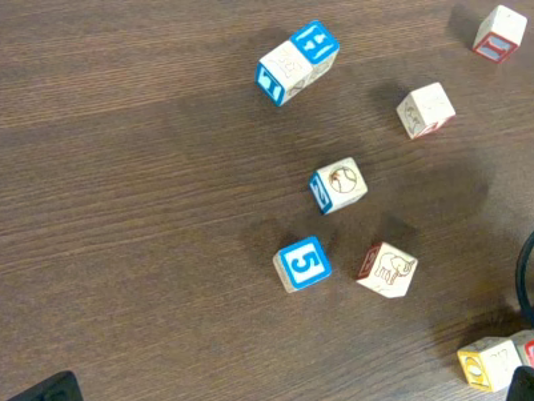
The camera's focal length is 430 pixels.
The physical width of the light-wood block @ 490,361 comes out to 0.042 metres.
The span of the elephant cube @ 386,271 from edge to edge is 0.036 metres.
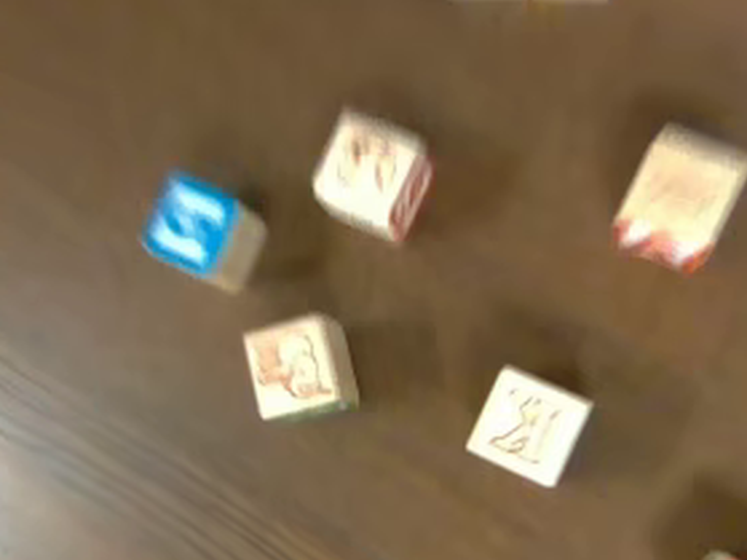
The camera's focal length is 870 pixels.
The physical width of the pale box @ 531,419 comes out to 0.032 metres.
